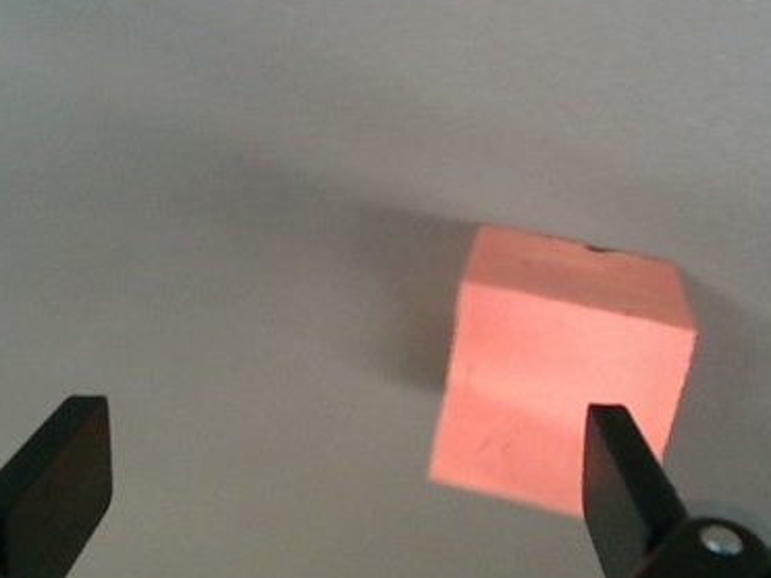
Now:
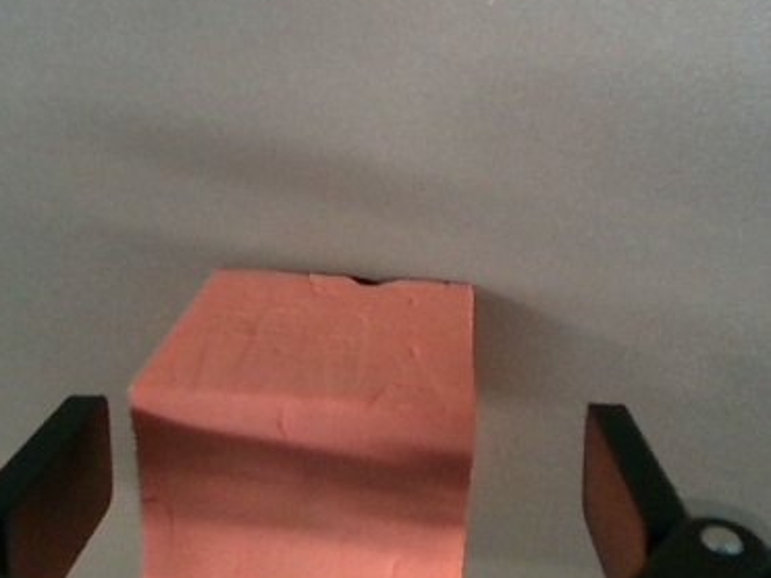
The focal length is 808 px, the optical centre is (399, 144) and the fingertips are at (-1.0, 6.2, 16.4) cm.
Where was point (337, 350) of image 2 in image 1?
[591, 285]
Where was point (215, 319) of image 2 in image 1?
[497, 254]
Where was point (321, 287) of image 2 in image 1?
[561, 247]
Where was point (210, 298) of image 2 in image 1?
[487, 241]
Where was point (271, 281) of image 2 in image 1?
[524, 237]
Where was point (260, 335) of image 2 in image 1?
[534, 268]
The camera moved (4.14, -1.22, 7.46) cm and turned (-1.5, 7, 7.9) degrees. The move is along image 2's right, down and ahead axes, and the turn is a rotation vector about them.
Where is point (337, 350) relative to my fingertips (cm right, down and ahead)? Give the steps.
Same point in image 1: (591, 285)
Lens distortion: small
Corrected for the turn = (591, 285) rotated by (1.5, -7, -7.9) degrees = (504, 240)
Shift in x = 504 - 337 = 167 px
Pixels from centre = 504 - 399 = 105 px
Depth = (focal length × move right - pixels from centre × move ahead) / shift = (808 × 4.14 - 105 × 7.46) / 167 = (3345.12 - 783.3) / 167 = 2561.82 / 167 = 15.3 cm
Right of the camera = (x - centre x) × depth / focal length = (337 - 399) × 15.3 / 808 = -1.2 cm
Down from the camera = (y - centre y) × depth / focal length = (350 - 144) × 15.3 / 808 = 3.9 cm
From the fingertips = (right, down, depth) - fingertips = (-1.2, 3.9, 15.3) - (-1.0, 6.2, 16.4) = (-0.2, -2.3, -1.1) cm
Between the fingers? no
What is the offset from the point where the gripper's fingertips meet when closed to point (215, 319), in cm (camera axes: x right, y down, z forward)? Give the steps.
Same point in image 1: (497, 254)
Lens distortion: small
Corrected for the turn = (497, 254) rotated by (1.5, -7, -7.9) degrees = (411, 224)
Shift in x = 411 - 215 = 196 px
Pixels from centre = 411 - 399 = 12 px
Depth = (focal length × move right - pixels from centre × move ahead) / shift = (808 × 4.14 - 12 × 7.46) / 196 = (3345.12 - 89.52) / 196 = 3255.6 / 196 = 16.6 cm
Right of the camera = (x - centre x) × depth / focal length = (215 - 399) × 16.6 / 808 = -3.8 cm
Down from the camera = (y - centre y) × depth / focal length = (319 - 144) × 16.6 / 808 = 3.6 cm
From the fingertips = (right, down, depth) - fingertips = (-3.8, 3.6, 16.6) - (-1.0, 6.2, 16.4) = (-2.8, -2.6, 0.2) cm
Between the fingers? no
